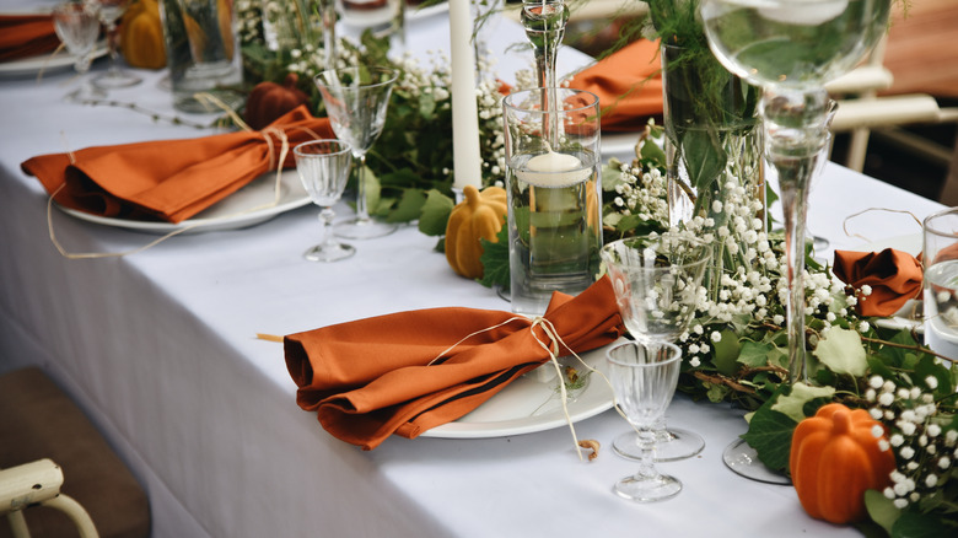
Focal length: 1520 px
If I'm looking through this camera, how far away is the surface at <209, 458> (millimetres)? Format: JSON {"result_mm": 1428}
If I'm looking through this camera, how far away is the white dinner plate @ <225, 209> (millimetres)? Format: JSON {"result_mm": 1611}
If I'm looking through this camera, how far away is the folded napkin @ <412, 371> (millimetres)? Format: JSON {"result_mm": 1183}
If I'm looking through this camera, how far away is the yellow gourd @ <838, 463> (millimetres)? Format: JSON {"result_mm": 1027}
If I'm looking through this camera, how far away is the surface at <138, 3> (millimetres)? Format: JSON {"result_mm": 2284}
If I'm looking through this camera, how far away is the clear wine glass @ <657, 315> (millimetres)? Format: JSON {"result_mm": 1110}
